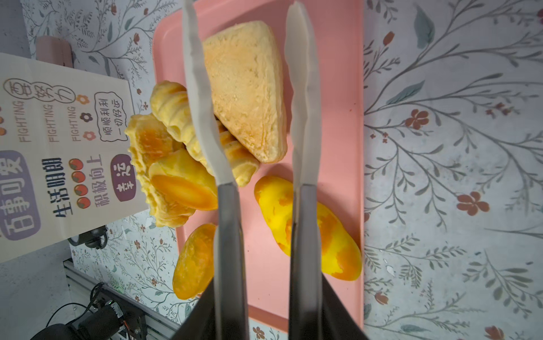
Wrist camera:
Give an estimate of the distance between the spot at x=407, y=98 and the spot at x=328, y=21. In inches, please. Leave out the unit. 3.8
I want to know how far the spot at x=190, y=304 is from the camera. In inches, please. Leave out the unit. 13.2
So how far away from us is the spot at x=328, y=21 in this picture in inches? Leave out the unit. 6.9
Determine whether the spot at x=329, y=139 is positioned at a distance of less than 3.2 inches from the camera. No.
